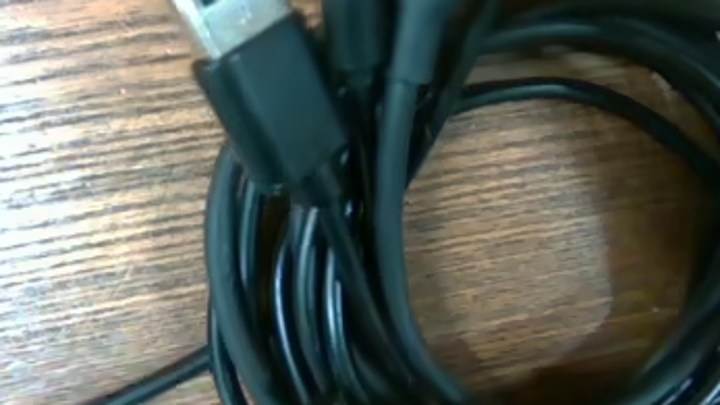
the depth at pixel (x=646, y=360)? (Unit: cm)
10.7 cm
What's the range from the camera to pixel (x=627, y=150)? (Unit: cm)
11.1 cm
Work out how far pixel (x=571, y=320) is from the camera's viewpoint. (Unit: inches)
4.4 in
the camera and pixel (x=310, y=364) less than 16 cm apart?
yes
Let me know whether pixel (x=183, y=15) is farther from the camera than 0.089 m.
no
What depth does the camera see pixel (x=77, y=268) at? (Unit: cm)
10.6 cm
